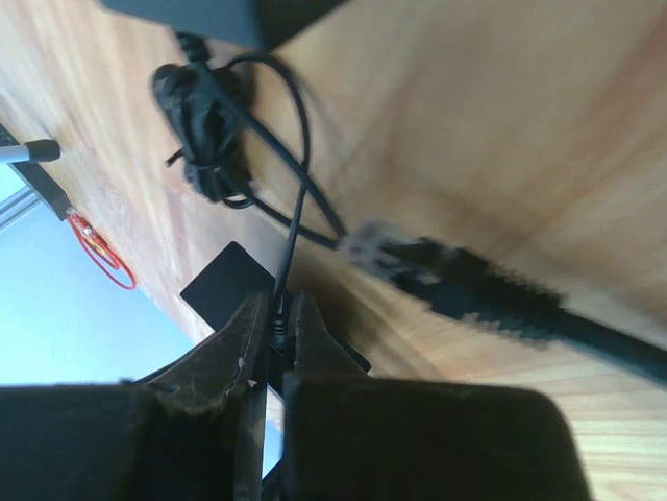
The surface at (66, 309) lies at roughly 31.0 inches from the camera.
In camera coordinates, the surface at (484, 56) has a depth of 2.7 inches.
The real-world distance between the surface at (484, 56) and the surface at (143, 353) is approximately 33.3 inches.
The surface at (461, 350) lies at a distance from the surface at (174, 255) of about 10.6 inches.
Weighing the surface at (461, 350) against the surface at (143, 353) for camera distance, the nearer is the surface at (461, 350).
The camera sees the surface at (174, 255) at a depth of 13.7 inches.
